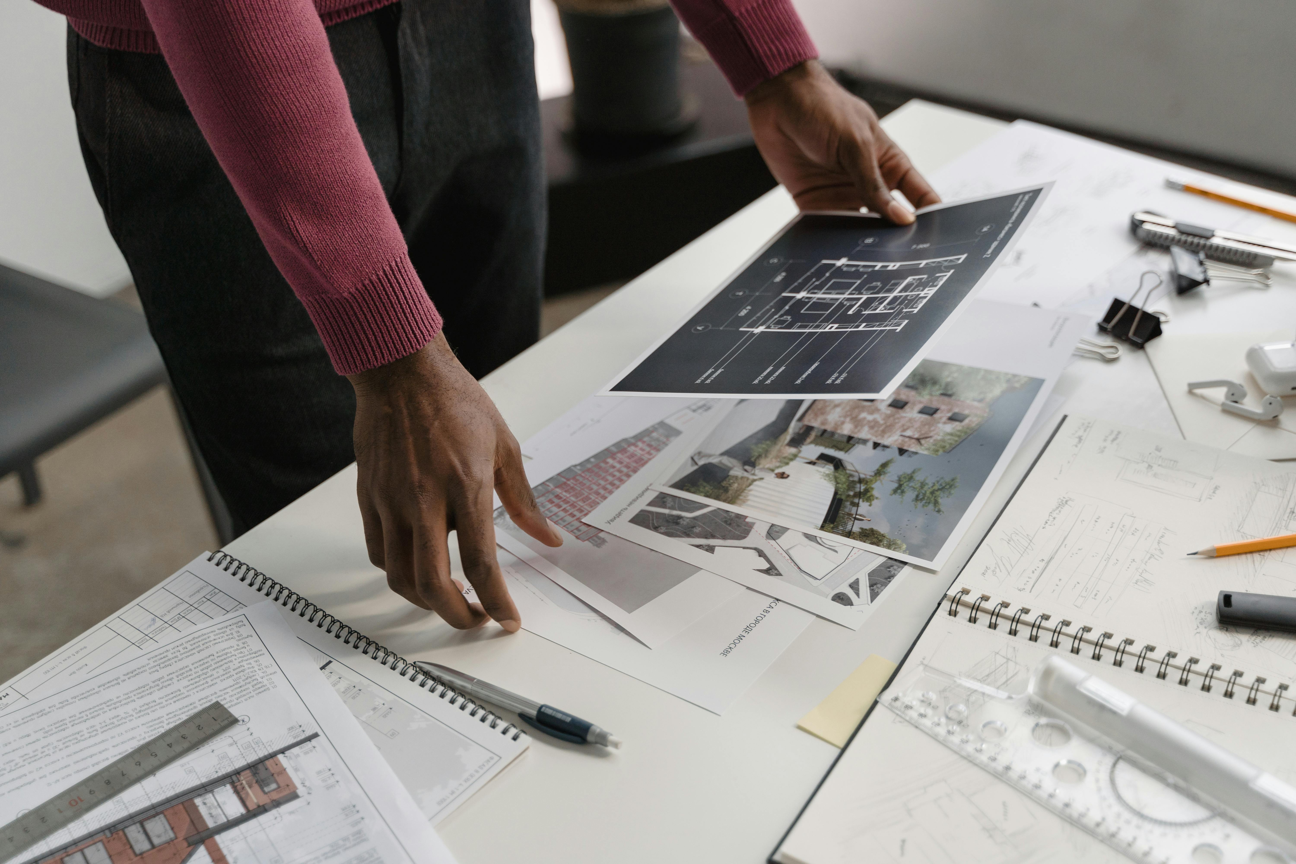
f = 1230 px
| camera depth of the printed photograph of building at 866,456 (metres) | 0.788 |
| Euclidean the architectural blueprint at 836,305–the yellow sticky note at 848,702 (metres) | 0.271 |
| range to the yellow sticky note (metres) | 0.634 |
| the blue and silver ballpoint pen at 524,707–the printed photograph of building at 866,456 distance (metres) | 0.281 |
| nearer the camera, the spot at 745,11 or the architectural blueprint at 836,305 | architectural blueprint at 836,305 |
